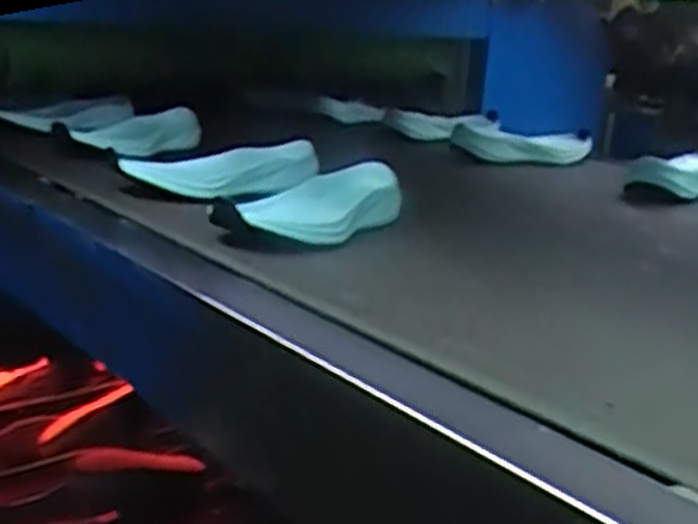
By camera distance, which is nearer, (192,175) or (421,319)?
(421,319)

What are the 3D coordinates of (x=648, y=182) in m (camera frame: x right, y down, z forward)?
(0.312, -0.083, 0.943)

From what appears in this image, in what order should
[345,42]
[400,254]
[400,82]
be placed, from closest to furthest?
[400,254], [345,42], [400,82]

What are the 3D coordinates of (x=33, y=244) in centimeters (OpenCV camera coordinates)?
(-28.0, -1.6, 79.3)

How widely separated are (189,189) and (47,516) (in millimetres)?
670

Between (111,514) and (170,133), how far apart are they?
0.573 metres

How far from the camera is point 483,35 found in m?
1.270

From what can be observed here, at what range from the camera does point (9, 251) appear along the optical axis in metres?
0.869

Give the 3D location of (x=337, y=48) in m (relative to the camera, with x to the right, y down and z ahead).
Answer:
(-0.015, -0.264, 1.114)

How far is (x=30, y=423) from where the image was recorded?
1332mm

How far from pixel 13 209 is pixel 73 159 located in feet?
0.246

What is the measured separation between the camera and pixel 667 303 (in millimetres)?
574

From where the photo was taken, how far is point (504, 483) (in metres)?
0.789

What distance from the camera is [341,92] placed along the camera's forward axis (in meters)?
1.198

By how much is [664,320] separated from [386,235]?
21.8 cm

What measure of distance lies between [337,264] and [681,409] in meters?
0.260

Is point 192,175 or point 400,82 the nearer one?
point 192,175

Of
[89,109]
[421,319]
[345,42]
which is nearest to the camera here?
[421,319]

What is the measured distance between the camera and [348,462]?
0.789 metres

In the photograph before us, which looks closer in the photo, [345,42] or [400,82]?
[345,42]

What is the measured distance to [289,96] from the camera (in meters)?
1.121

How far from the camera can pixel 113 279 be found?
69.5 cm

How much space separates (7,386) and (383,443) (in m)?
0.851
